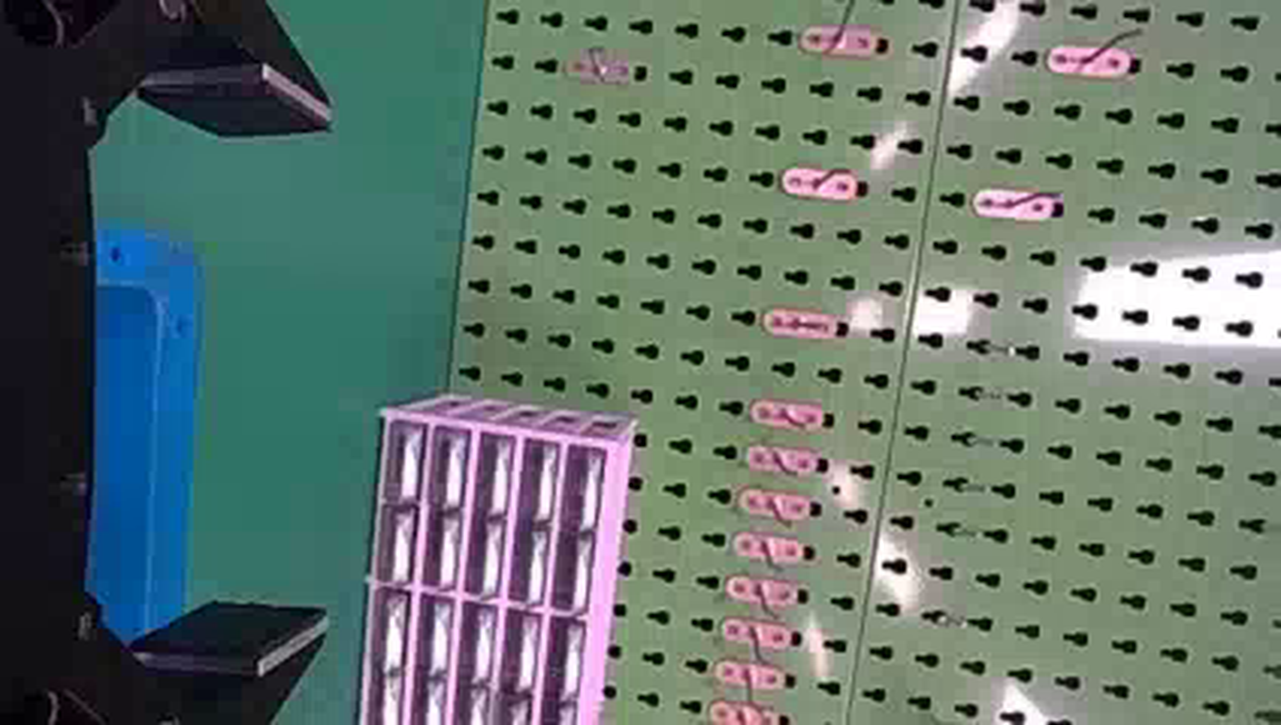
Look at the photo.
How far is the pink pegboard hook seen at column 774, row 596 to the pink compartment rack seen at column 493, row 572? 32cm
